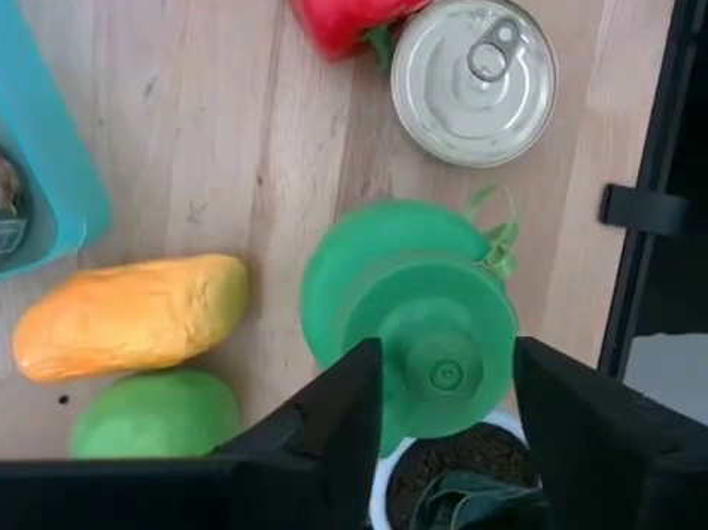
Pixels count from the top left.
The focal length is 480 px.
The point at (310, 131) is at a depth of two hundred seventy-seven millimetres.
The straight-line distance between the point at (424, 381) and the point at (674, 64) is two hundred ninety millimetres.
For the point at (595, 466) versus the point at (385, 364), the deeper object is the point at (385, 364).
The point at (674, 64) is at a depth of two hundred seventy-six millimetres.
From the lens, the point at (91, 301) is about two hundred thirty-four millimetres away.
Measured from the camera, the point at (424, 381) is one hundred four millimetres away.
